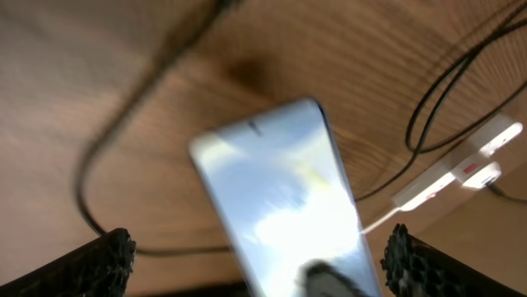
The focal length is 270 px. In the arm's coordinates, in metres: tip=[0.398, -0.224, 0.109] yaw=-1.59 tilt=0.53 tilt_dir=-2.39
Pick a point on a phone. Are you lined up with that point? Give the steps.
Phone: at (268, 161)
Spot straight below the gripper: (193, 76)
Offset right in the picture: about 0.022 m
Offset up in the picture: about -0.018 m
Picture right, in the arm's axes = (cos(yaw), sin(yaw)) = (cos(-1.59), sin(-1.59)) = (-0.019, -1.000)
Picture up, in the arm's axes = (-sin(yaw), cos(yaw)) = (1.000, -0.019)
Move = offset right * picture right + offset up * picture up = 0.022 * (-0.019, -1.000) + (-0.018) * (1.000, -0.019) = (-0.018, -0.022) m
Target = tip + move = (0.398, -0.224) + (-0.018, -0.022) = (0.380, -0.246) m
Distance to move = sqrt((-0.018)^2 + (-0.022)^2) = 0.028 m
Lined up (within 0.02 m)? 0.028 >= 0.02, so no
